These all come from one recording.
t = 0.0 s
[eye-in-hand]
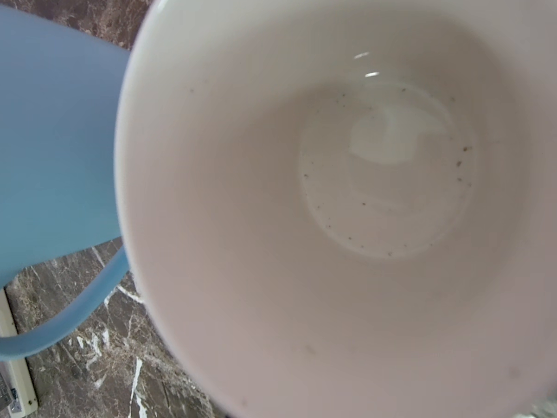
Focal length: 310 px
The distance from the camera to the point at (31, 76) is eighty-four millimetres.
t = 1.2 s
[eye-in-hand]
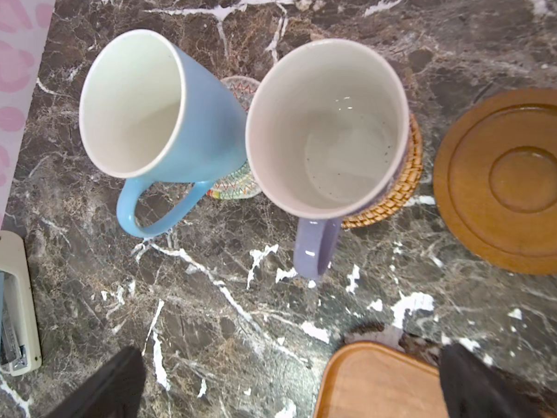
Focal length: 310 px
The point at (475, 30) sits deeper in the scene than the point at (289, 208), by forty-five millimetres.
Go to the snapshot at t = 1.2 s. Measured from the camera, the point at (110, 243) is three hundred forty-two millimetres away.
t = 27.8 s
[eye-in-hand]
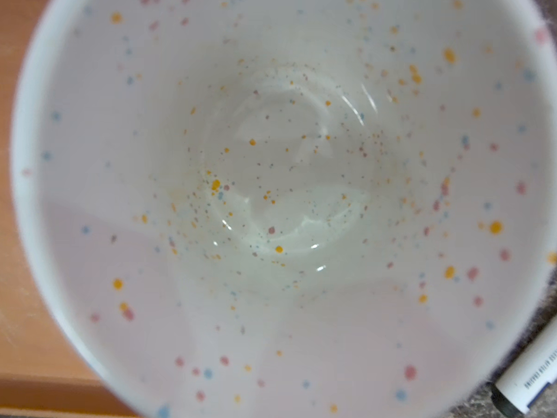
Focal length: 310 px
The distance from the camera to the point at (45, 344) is one hundred sixty millimetres.
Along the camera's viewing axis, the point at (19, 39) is one hundred thirty millimetres out.
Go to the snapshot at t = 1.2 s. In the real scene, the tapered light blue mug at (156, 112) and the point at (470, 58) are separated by two hundred thirty-four millimetres, point to point.
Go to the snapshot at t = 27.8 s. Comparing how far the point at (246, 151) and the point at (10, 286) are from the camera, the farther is the point at (10, 286).
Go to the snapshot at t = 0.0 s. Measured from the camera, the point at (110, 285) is one hundred fifty-two millimetres away.
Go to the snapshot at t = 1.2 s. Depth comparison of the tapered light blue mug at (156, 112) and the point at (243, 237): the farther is the point at (243, 237).
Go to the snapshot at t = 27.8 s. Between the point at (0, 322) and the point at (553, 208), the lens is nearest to the point at (553, 208).
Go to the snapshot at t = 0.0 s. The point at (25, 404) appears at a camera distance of three hundred twenty-nine millimetres.
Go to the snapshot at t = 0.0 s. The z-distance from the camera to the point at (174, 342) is sixty-nine millimetres.
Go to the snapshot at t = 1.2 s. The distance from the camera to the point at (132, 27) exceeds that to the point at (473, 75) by one hundred twenty-seven millimetres.
